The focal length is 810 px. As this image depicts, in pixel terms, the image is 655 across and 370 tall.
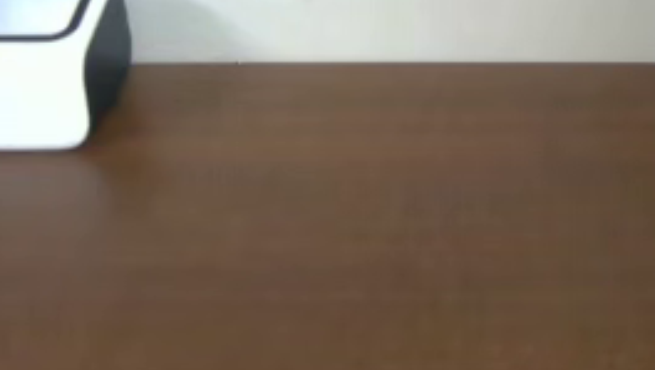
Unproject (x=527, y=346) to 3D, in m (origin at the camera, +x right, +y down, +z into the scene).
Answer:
(0.089, 0.072, 0.349)

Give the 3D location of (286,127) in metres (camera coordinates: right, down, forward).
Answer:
(-0.024, -0.038, 0.544)

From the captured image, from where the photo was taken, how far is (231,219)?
0.458 metres

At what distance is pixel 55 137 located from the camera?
536 mm

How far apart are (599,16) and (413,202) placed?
0.821ft

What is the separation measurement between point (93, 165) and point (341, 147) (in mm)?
148

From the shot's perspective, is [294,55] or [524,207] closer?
[524,207]

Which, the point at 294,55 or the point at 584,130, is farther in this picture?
the point at 294,55

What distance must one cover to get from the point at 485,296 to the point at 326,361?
82 millimetres

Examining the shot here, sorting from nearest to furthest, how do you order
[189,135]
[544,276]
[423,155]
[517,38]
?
[544,276], [423,155], [189,135], [517,38]

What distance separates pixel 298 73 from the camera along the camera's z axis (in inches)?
24.36

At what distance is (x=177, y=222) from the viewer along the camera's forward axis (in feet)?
1.510

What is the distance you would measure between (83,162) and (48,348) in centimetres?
16.8

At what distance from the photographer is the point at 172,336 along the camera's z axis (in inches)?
14.97

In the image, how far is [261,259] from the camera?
0.424 m

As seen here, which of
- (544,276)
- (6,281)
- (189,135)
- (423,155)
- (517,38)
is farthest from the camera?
(517,38)

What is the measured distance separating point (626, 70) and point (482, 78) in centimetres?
11.3

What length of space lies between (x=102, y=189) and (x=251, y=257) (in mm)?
117

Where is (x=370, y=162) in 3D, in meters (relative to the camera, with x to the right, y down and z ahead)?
(0.028, -0.014, 0.497)

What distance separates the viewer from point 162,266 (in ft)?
1.396

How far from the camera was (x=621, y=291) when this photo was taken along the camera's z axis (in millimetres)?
373

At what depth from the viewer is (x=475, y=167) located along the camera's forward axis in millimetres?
485

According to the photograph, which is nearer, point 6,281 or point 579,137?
point 6,281
